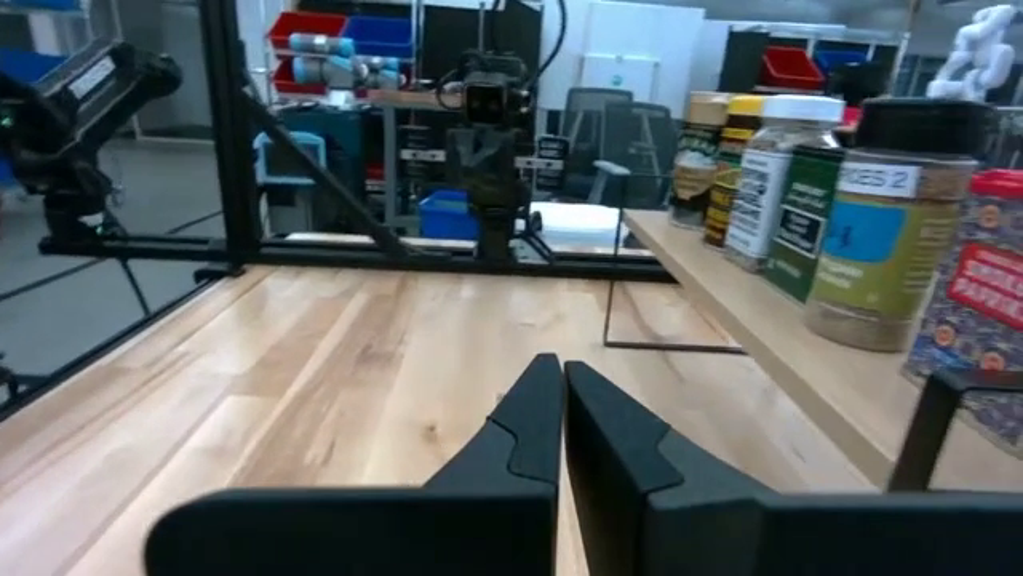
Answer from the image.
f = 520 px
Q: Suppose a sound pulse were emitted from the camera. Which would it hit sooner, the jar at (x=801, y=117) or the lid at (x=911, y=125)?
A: the lid
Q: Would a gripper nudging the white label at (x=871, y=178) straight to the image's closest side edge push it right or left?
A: right
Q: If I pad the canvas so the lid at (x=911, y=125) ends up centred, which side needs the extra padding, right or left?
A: right
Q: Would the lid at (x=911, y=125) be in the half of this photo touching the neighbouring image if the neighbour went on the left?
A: no
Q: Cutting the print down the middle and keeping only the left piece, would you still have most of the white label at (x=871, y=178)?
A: no
